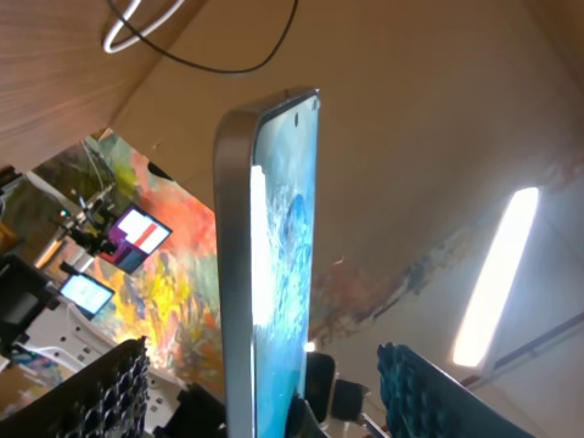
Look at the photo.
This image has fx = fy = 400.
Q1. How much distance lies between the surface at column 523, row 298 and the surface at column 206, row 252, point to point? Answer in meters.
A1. 1.9 m

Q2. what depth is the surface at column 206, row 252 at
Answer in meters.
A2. 2.7 m

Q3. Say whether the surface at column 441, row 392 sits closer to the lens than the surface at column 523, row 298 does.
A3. yes

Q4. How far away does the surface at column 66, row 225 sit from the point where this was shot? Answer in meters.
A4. 1.9 m

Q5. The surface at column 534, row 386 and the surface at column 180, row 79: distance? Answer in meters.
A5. 2.5 m

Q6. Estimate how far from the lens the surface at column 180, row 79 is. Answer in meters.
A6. 0.8 m

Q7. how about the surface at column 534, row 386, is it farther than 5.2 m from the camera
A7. no

